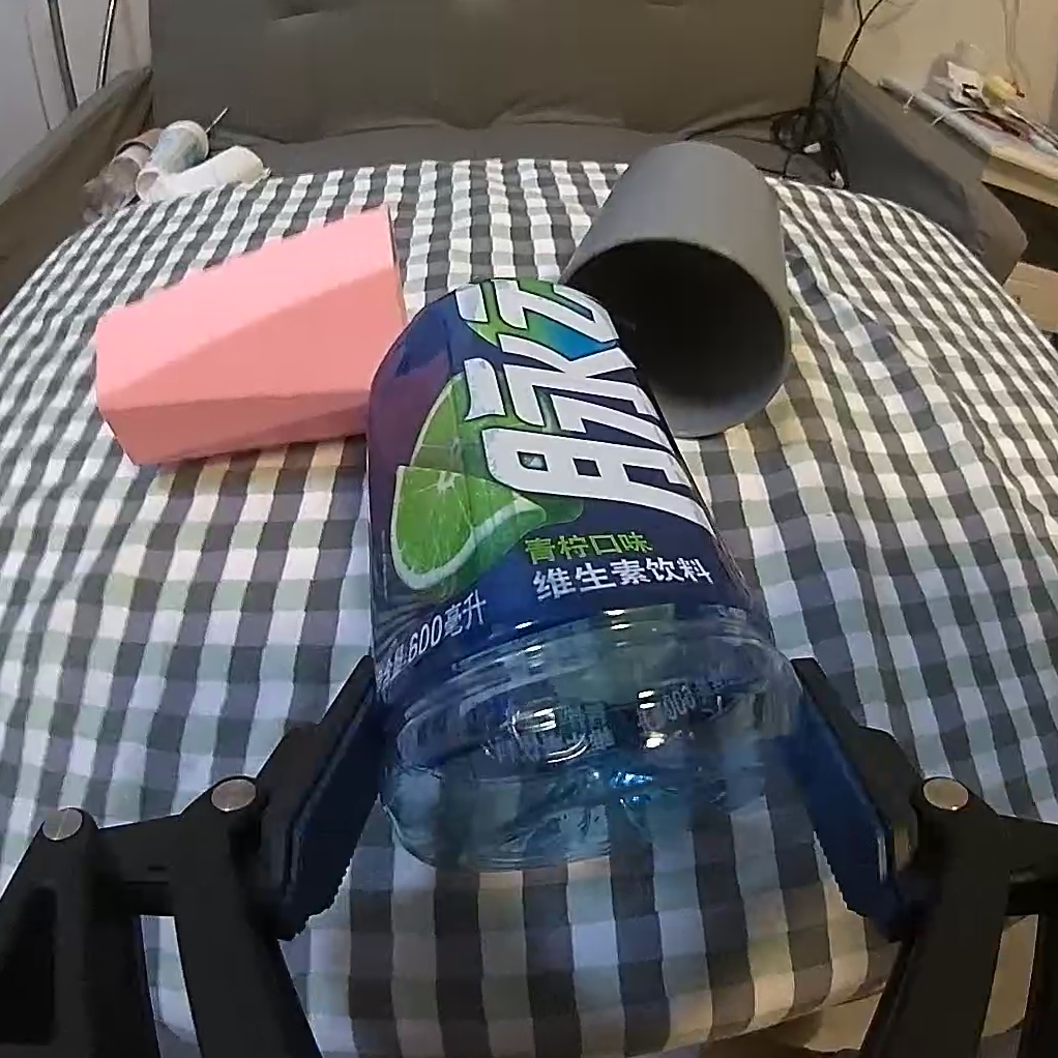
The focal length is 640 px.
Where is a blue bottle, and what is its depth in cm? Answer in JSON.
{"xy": [585, 679], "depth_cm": 7.9}
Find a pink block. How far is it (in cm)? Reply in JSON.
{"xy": [262, 347], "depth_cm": 14.9}
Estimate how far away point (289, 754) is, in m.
0.080
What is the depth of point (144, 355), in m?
0.143
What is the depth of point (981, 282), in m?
0.313
